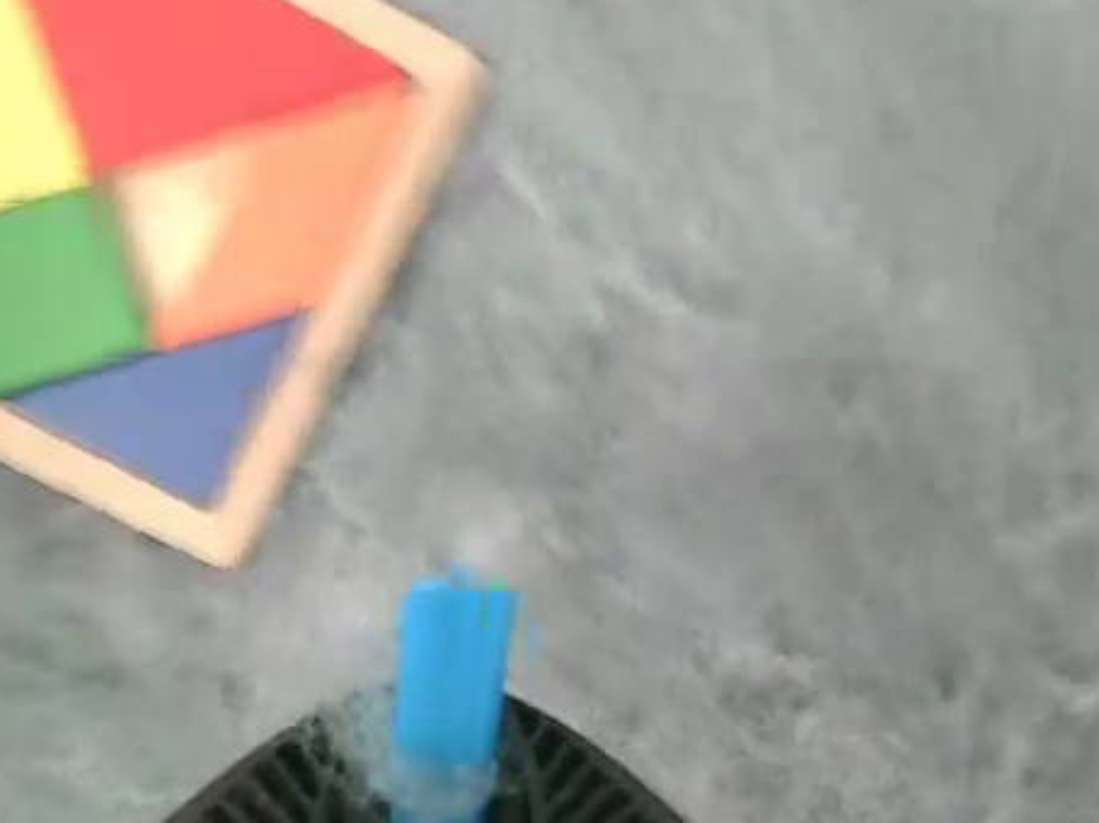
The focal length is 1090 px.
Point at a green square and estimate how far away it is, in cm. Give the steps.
Position in the image: (35, 274)
Endpoints: (12, 209), (62, 379)
Size in pixels = √((62 - 12)² + (379 - 209)²) = 177 px
Actual size ≈ 3.5 cm
Depth = focal length × actual size / size in pixels = 1090 × 3.5 / 177 = 21.6 cm
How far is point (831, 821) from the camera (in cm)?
25.9
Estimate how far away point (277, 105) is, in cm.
22.4
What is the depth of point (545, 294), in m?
0.240
